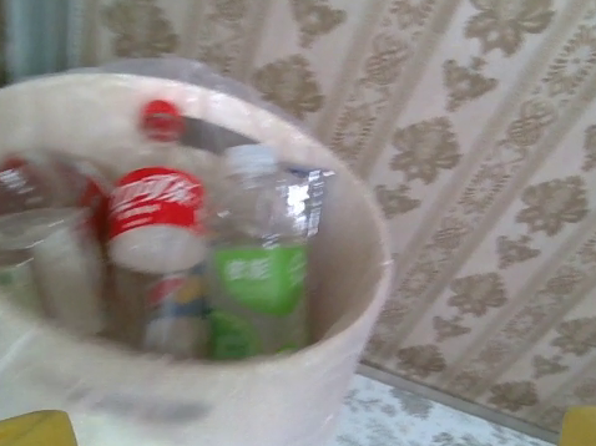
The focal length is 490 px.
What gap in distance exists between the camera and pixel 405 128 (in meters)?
0.458

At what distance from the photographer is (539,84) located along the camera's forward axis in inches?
16.31

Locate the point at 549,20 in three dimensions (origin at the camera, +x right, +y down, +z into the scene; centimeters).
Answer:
(19.8, -15.9, 38.6)

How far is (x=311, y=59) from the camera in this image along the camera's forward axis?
43.6 centimetres

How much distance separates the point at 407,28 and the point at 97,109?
0.255 m

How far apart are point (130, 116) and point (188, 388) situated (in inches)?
10.14

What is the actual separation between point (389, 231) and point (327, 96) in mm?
161

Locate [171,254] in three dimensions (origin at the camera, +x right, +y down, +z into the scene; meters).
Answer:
(-0.082, 0.021, 0.315)

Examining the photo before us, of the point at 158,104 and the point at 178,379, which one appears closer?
the point at 178,379

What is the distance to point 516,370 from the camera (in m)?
0.612

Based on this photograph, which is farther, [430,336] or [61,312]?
[430,336]

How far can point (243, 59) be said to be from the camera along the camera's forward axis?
44.6cm

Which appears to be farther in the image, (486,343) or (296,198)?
(486,343)

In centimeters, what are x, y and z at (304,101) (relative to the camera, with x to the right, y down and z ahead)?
(0.7, -11.2, 46.0)

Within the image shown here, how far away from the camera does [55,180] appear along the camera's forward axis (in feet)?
1.038

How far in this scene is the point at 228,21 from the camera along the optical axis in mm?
430

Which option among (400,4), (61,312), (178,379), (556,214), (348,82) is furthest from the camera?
(556,214)

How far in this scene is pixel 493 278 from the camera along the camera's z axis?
0.538m

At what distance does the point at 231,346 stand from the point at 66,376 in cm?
10.9

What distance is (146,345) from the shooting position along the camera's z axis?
318mm

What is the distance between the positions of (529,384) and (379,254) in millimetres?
450

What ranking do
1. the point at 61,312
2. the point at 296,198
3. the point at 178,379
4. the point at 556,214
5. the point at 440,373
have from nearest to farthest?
the point at 178,379 < the point at 61,312 < the point at 296,198 < the point at 556,214 < the point at 440,373

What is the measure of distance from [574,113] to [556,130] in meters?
0.019
